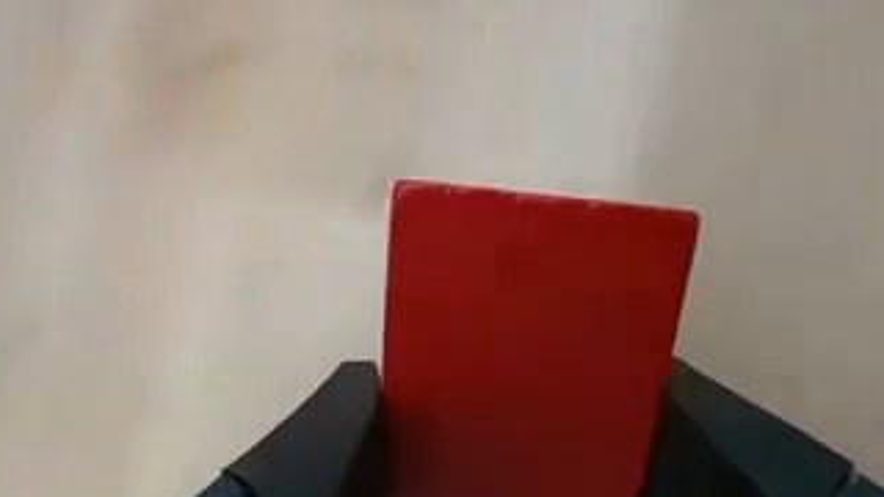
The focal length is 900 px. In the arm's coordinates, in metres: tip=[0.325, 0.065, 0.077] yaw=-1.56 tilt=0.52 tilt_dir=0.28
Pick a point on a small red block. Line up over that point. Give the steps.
Small red block: at (523, 421)
Where the gripper would land: (495, 420)
Offset right in the picture ≈ 0.004 m
Offset up in the picture ≈ 0.000 m
Picture right, in the arm's axes = (cos(yaw), sin(yaw)) = (cos(-1.56), sin(-1.56)) = (0.011, -1.000)
Picture up, in the arm's axes = (-sin(yaw), cos(yaw)) = (1.000, 0.011)
Move = offset right × picture right + offset up × picture up = 0.004 × (0.011, -1.000) + 0.000 × (1.000, 0.011) = (0.000, -0.004) m
New position = tip + move = (0.325, 0.065) + (0.000, -0.004) = (0.325, 0.061) m
Distance to move = √(0.000² + (-0.004)²) = 0.004 m
Lined up already (within 0.02 m)? 0.004 < 0.02, so yes
